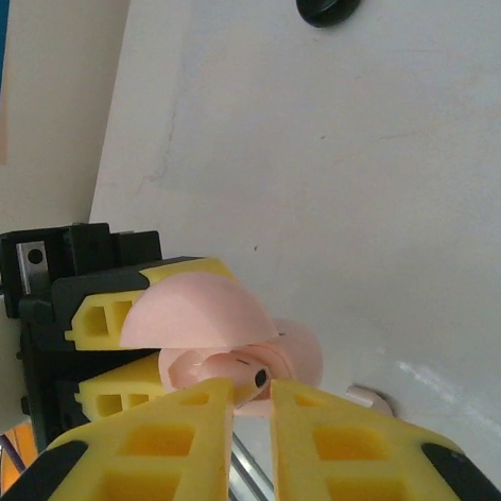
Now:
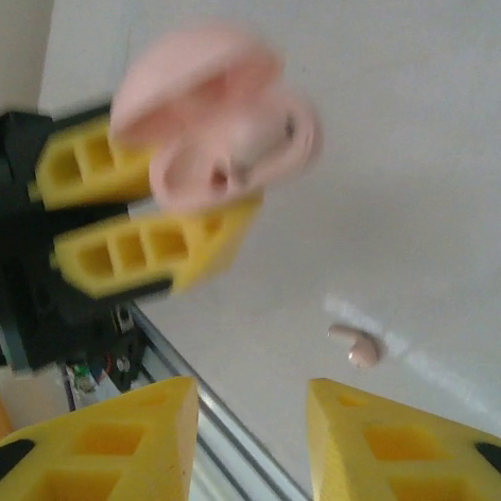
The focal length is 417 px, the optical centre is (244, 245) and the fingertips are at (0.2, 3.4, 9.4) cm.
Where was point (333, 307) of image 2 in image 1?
[351, 371]
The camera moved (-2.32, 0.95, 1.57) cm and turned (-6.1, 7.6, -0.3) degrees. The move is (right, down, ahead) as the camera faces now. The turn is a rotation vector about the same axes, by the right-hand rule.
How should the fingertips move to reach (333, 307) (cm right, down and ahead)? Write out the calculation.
In image 1: (351, 371)
Lens distortion: small
Without the rotation = (351, 371) rotated by (6.1, -7.6, 0.3) degrees = (291, 322)
Shift in x = 291 - 333 = -42 px
Pixels from centre = 291 - 244 = 47 px
Depth = (focal length * move right - pixels from centre * move ahead) / shift = (417 * (-2.32) - 47 * 1.57) / (-42) = (-967.44 - 73.79) / (-42) = -1041.23 / (-42) = 24.8 cm
Right of the camera = (x - centre x) * depth / focal length = (333 - 244) * 24.8 / 417 = 5.3 cm
Down from the camera = (y - centre y) * depth / focal length = (307 - 245) * 24.8 / 417 = 3.7 cm
Offset = (right, down, depth) - fingertips = (5.3, 3.7, 24.8) - (0.2, 3.4, 9.4) = (5.1, 0.3, 15.4) cm
Between the fingers? no
